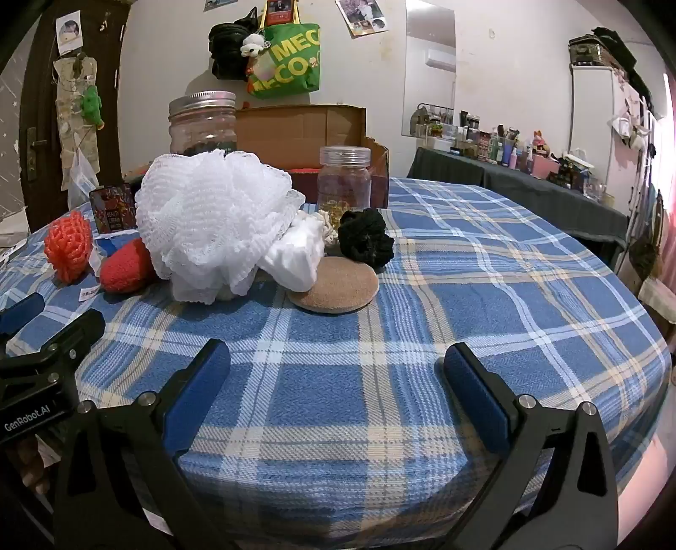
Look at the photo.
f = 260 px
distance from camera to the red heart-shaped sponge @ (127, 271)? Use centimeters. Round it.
13cm
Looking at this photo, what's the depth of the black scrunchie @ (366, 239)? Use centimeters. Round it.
16cm
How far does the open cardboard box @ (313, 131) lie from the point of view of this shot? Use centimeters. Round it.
48cm
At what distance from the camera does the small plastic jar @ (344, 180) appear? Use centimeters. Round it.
19cm
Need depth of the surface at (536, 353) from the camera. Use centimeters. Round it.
11cm
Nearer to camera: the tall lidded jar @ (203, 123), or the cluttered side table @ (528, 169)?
the tall lidded jar
